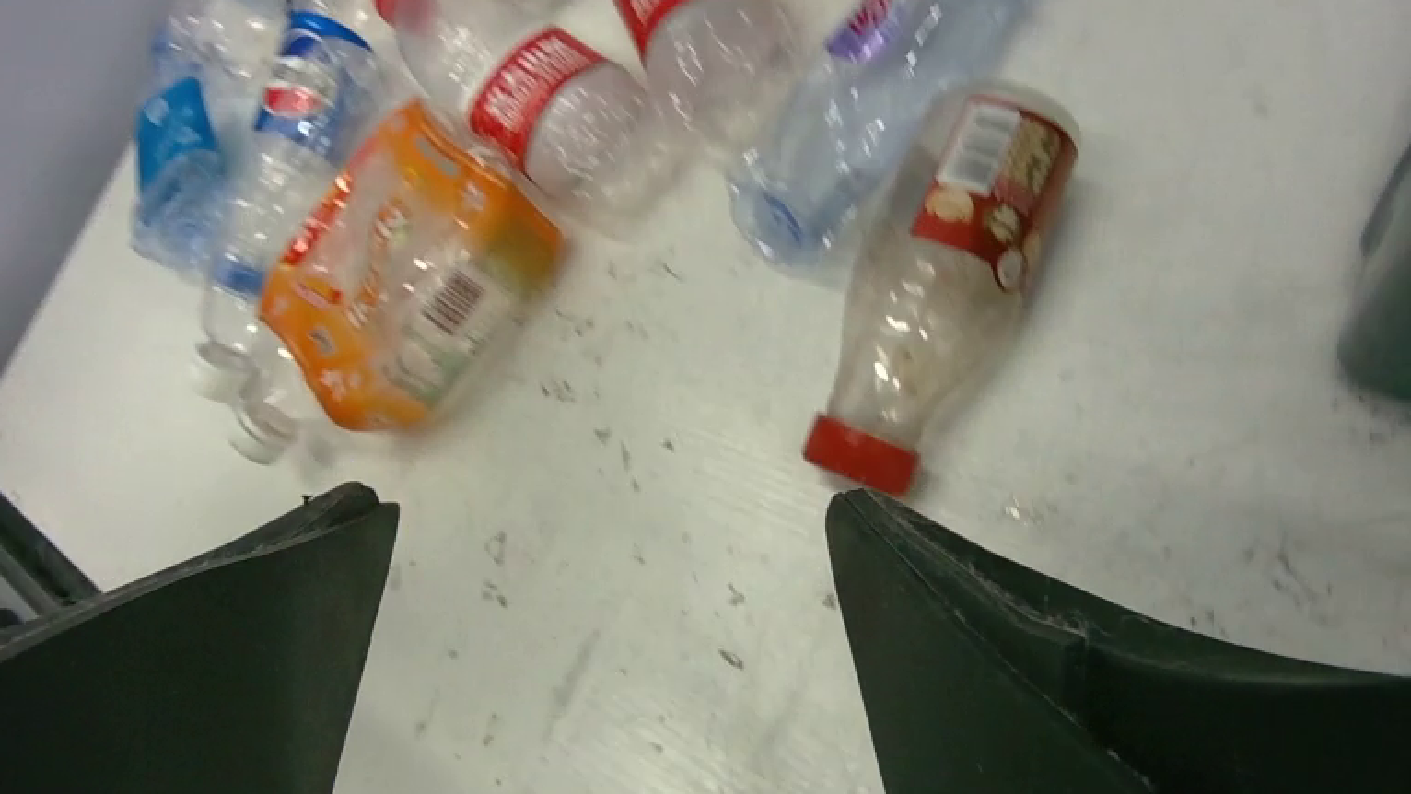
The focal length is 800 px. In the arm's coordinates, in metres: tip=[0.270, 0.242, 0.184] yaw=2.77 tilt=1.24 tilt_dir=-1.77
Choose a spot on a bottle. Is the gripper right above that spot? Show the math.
Bottle: at (947, 260)
Spot straight below the gripper: (822, 589)
Gap right in the picture ≈ 0.061 m
Gap up in the picture ≈ 0.102 m
Picture right, in the arm's axes = (cos(yaw), sin(yaw)) = (cos(2.77), sin(2.77)) = (-0.932, 0.363)
Picture up, in the arm's axes = (-sin(yaw), cos(yaw)) = (-0.363, -0.932)
Move = gap right * picture right + gap up * picture up = 0.061 * (-0.932, 0.363) + 0.102 * (-0.363, -0.932) = (-0.094, -0.073) m
Goal = tip + move = (0.270, 0.242) + (-0.094, -0.073) = (0.176, 0.169) m
Length of the move = sqrt((-0.094)^2 + (-0.073)^2) = 0.119 m
Lined up (within 0.02 m)? 0.119 >= 0.02, so no
